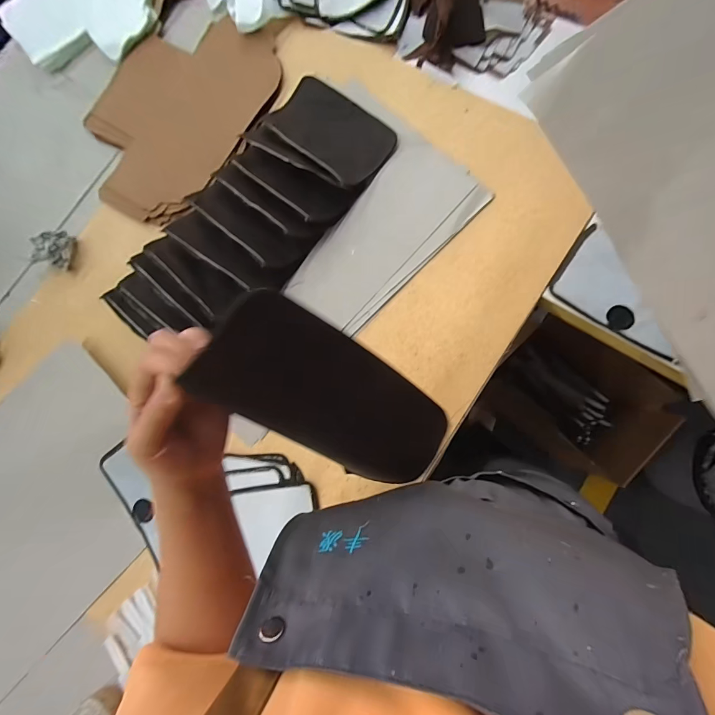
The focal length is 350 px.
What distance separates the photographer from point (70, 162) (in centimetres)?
68.8

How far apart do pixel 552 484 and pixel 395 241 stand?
0.468m

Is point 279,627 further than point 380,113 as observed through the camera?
No

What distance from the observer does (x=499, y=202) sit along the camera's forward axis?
1.888 feet

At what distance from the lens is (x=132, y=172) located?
2.072 feet

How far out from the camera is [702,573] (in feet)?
2.678

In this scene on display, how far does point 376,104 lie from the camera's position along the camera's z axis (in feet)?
2.019

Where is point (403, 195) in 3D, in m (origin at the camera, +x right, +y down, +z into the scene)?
(0.079, -0.275, 0.593)

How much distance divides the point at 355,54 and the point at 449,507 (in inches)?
30.49

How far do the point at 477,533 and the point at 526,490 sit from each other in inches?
9.21

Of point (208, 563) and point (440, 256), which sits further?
point (440, 256)

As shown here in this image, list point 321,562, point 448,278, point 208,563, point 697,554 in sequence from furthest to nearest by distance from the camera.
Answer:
1. point 697,554
2. point 448,278
3. point 208,563
4. point 321,562

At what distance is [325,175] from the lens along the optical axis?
56.2 centimetres

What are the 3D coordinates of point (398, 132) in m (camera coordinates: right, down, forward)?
(0.071, -0.392, 0.609)

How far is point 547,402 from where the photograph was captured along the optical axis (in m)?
1.097

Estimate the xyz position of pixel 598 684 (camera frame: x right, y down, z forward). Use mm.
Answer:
(99, 135, 144)

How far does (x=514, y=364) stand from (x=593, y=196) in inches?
33.66

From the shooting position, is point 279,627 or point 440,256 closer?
point 279,627

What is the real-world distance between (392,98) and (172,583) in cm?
76.9

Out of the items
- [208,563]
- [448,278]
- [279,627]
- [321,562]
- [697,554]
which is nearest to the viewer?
[279,627]

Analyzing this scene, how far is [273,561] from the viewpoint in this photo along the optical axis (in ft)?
0.825

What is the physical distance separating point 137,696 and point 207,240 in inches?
21.67

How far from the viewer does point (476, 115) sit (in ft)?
1.980
